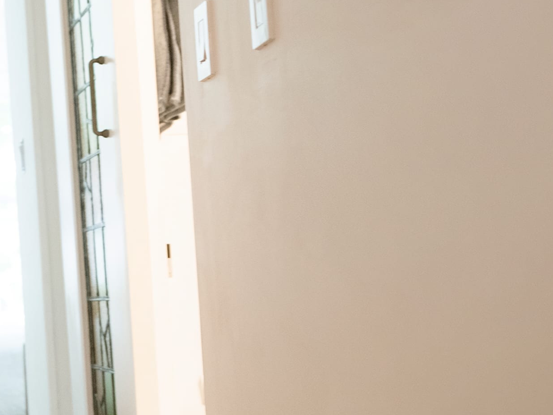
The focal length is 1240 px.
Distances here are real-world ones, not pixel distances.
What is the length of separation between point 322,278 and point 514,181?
19.2 inches

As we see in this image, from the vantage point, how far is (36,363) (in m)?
4.04

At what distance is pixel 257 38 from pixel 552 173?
746mm

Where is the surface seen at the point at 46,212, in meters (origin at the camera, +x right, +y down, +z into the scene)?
(-0.68, 0.01, 3.83)

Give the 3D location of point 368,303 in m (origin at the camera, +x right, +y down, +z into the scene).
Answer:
(0.09, 0.10, 1.24)

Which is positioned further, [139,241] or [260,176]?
[139,241]

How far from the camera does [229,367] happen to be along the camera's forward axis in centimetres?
176

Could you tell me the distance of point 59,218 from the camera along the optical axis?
3764 mm

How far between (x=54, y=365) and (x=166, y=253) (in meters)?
0.65

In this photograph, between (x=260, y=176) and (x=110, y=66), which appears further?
(x=110, y=66)

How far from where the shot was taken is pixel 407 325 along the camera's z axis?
1.15 metres

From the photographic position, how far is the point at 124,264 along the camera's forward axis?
289cm

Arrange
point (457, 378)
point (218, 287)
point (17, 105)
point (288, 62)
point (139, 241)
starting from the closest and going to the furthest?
point (457, 378), point (288, 62), point (218, 287), point (139, 241), point (17, 105)

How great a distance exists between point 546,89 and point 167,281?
8.06 ft

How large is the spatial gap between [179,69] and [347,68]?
118 inches

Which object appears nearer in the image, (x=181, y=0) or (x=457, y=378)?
(x=457, y=378)

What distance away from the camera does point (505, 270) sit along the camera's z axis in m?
0.93

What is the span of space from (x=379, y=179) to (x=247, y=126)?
1.48 feet

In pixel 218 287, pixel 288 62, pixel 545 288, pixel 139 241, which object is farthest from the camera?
pixel 139 241

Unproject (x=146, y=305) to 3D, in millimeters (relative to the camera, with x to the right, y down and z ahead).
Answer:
(-290, 222, 2881)

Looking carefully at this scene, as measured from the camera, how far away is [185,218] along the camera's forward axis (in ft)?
13.0

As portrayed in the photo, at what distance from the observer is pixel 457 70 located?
1.00m

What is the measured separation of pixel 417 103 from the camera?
1.08 metres
